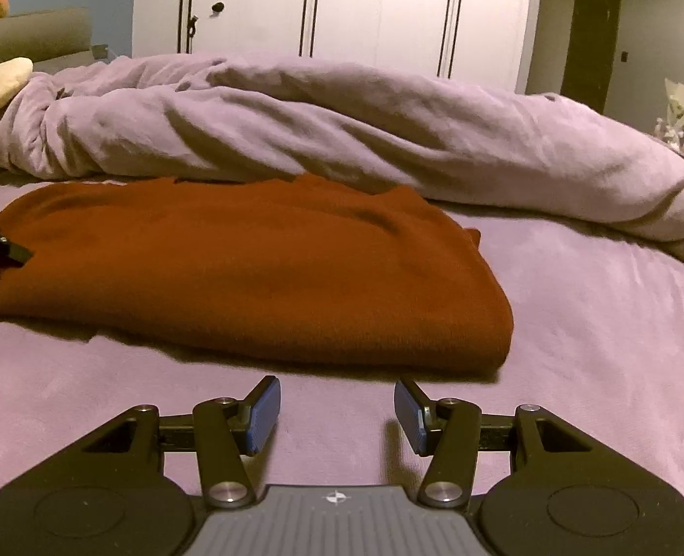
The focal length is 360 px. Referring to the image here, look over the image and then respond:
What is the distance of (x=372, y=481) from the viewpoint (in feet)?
0.46

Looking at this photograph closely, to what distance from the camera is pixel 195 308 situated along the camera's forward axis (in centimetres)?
18.4

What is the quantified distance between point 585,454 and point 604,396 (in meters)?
0.17

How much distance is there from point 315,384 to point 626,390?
211 mm

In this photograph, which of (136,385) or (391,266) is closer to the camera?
(136,385)

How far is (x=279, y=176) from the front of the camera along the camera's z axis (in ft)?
1.33

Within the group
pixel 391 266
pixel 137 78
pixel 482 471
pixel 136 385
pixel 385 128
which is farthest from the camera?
pixel 137 78

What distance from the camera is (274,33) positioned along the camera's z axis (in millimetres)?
1787

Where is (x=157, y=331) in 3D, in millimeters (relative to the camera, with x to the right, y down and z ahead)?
(-104, 29, 186)

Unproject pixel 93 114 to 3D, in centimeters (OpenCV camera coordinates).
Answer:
(-38.3, -26.2, 42.6)

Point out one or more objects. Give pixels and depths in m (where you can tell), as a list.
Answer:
- rust-orange knit garment (244, 266)
- purple bed sheet (600, 339): 0.231 m
- rolled lilac duvet (380, 120): 0.400 m

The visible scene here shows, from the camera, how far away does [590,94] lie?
247.5 cm

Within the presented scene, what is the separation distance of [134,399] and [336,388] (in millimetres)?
108

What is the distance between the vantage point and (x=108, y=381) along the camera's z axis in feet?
0.54

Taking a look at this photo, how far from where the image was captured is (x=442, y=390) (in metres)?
0.19

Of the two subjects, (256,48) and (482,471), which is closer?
(482,471)

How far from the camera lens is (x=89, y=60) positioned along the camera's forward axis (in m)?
1.31

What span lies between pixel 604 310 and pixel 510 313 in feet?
0.48
